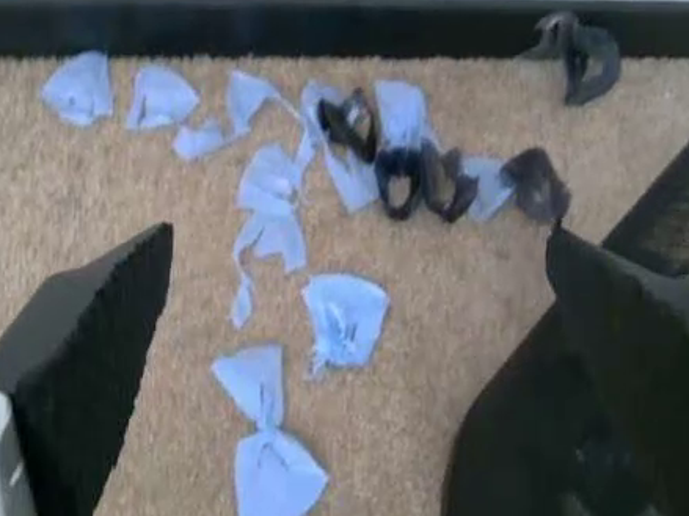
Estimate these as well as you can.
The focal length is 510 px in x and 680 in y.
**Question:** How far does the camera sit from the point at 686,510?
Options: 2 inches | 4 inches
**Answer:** 4 inches

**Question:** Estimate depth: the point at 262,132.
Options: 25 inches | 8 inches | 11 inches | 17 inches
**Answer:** 17 inches

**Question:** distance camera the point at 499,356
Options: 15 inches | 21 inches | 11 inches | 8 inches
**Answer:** 15 inches

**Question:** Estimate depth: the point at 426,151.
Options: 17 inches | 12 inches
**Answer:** 17 inches

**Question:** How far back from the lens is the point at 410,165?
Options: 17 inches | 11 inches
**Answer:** 17 inches

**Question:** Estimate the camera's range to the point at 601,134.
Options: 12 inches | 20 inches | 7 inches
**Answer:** 20 inches

